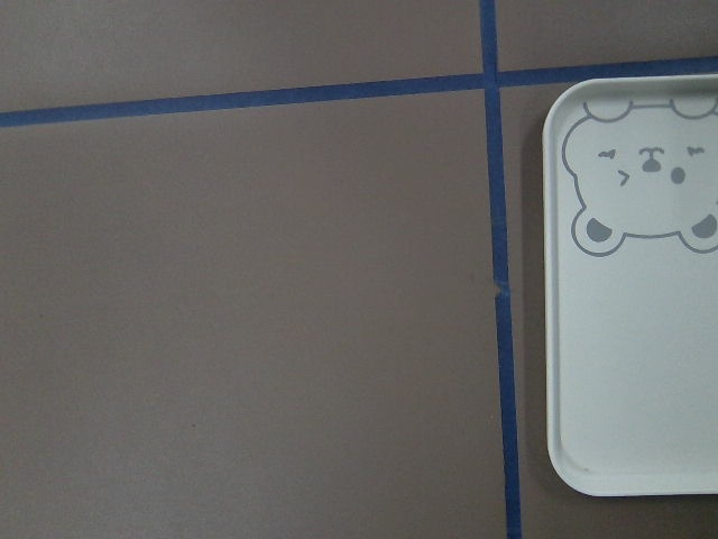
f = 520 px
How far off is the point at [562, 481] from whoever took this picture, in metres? 0.351 m
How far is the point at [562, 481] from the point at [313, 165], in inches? 10.6 in
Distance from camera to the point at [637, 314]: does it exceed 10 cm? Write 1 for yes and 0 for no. 1
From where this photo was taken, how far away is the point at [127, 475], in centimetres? 36.7 cm
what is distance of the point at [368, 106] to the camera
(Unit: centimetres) 34.5 cm
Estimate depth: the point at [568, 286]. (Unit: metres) 0.342 m
